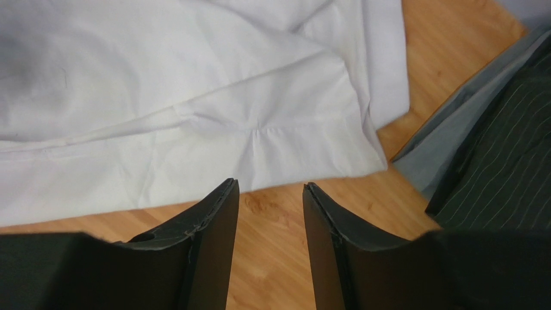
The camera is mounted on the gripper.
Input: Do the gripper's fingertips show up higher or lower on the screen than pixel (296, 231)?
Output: higher
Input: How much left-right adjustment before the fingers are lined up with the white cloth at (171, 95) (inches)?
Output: 4.5 in to the left
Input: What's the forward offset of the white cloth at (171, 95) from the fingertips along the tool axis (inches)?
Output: 6.6 in
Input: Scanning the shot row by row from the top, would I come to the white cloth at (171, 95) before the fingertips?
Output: yes
